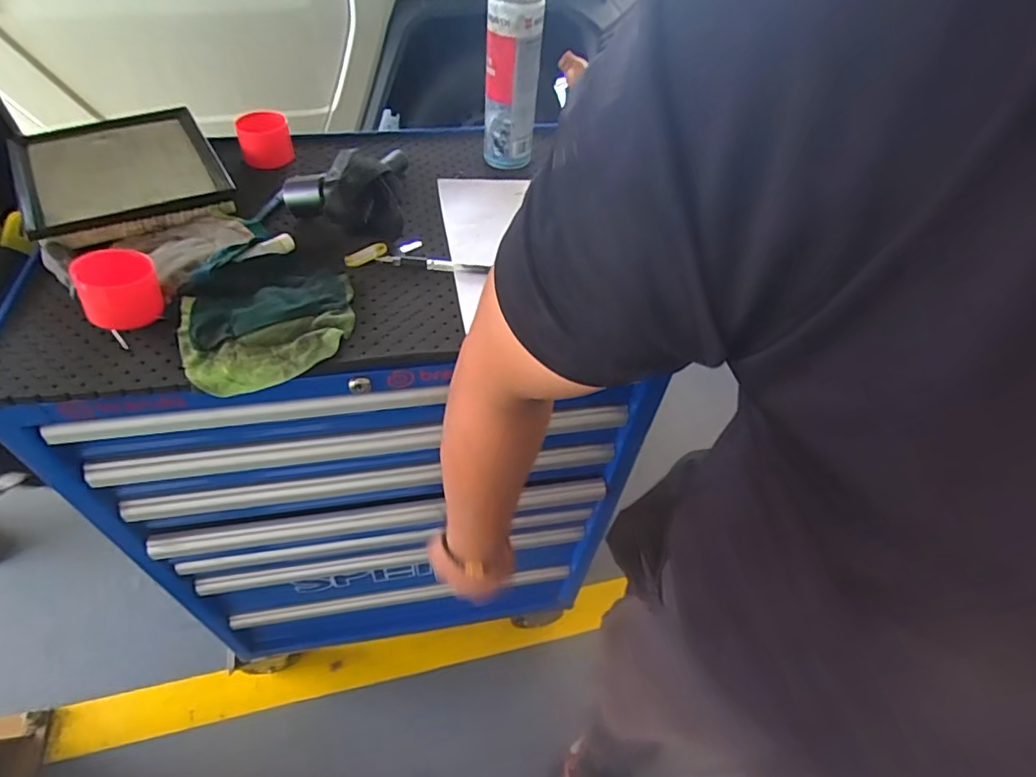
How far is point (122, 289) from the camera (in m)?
0.494
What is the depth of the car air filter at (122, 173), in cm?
66.5
